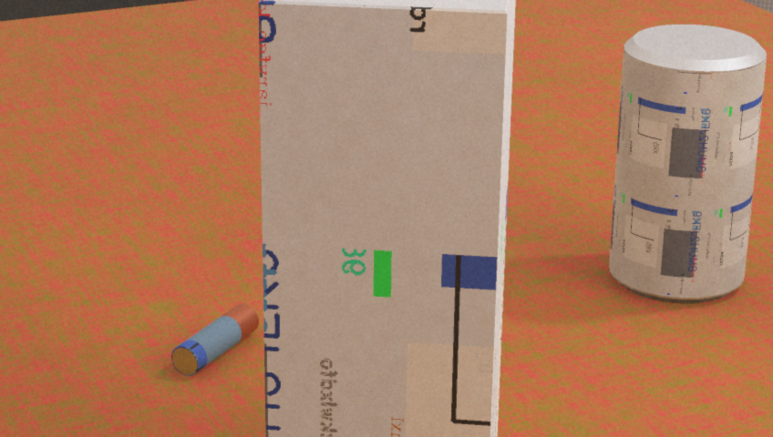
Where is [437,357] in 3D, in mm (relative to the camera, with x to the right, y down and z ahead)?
(17, 47, 590)

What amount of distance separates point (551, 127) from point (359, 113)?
0.51 meters

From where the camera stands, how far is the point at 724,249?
2.685ft

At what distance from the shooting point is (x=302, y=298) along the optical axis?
587 mm

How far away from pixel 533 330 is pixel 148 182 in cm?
27.2

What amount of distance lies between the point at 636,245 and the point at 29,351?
288 millimetres

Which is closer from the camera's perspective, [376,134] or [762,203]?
[376,134]

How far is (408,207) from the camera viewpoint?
1.871 feet

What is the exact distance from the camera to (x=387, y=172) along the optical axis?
56.6cm

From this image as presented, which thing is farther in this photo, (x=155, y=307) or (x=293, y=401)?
(x=155, y=307)

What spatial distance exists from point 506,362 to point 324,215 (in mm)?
218

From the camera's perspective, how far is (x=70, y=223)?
911 millimetres

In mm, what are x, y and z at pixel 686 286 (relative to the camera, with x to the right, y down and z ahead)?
(143, 32, 821)

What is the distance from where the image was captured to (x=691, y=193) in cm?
80.3

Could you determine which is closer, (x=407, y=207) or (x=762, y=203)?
(x=407, y=207)

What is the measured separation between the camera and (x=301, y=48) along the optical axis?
55.4 centimetres

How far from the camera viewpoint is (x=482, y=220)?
1.867 ft

